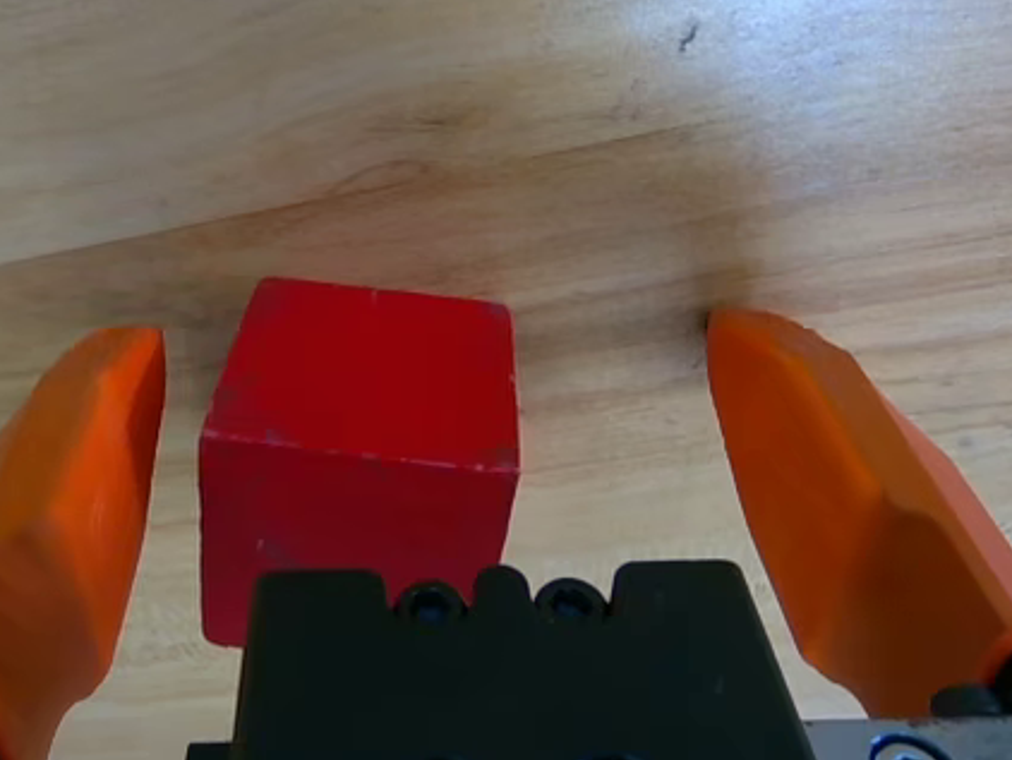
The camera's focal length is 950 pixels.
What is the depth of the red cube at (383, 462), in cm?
11.3
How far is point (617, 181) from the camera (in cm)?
13.6
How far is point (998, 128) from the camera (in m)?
0.127
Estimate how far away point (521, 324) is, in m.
0.150
